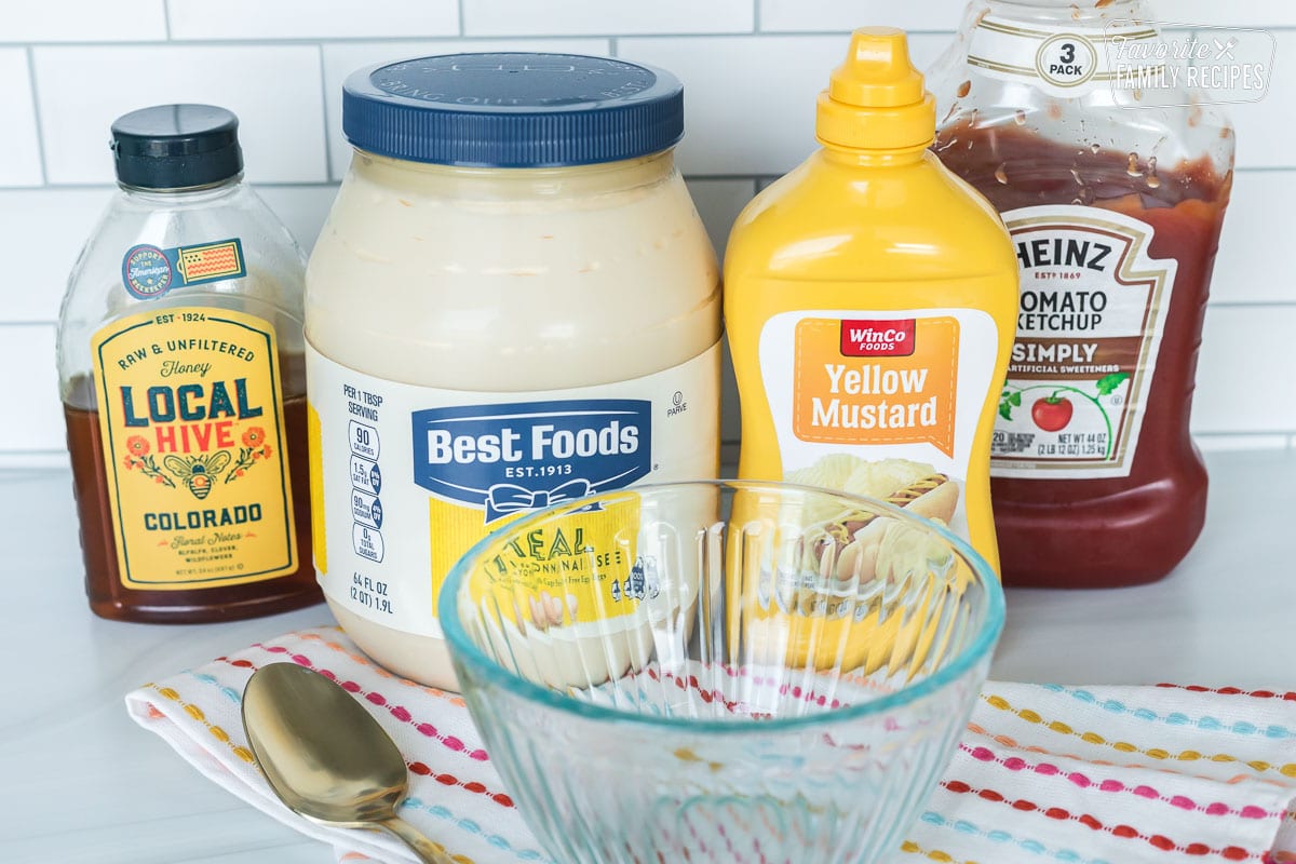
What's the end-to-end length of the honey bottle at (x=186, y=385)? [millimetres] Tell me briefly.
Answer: The object referred to as the honey bottle at (x=186, y=385) is roughly 186 mm long.
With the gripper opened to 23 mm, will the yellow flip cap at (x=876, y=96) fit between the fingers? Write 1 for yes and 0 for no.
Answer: 0
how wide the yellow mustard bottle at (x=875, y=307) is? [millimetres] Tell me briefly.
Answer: The estimated width of the yellow mustard bottle at (x=875, y=307) is 98 mm.
